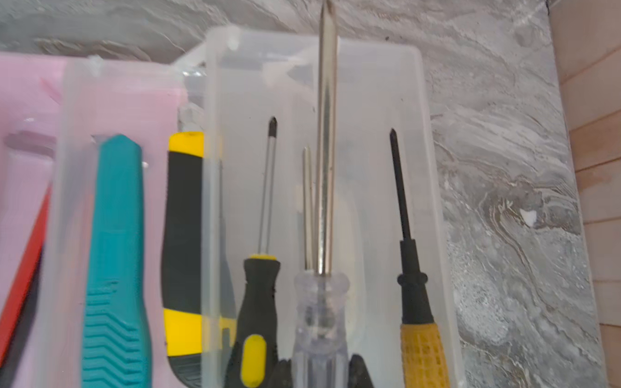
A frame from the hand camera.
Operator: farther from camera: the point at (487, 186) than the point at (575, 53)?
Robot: No
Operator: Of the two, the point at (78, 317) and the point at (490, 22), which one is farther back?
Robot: point at (490, 22)
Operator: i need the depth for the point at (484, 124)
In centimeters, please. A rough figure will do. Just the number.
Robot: 35
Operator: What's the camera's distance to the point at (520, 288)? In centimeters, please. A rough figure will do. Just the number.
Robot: 32
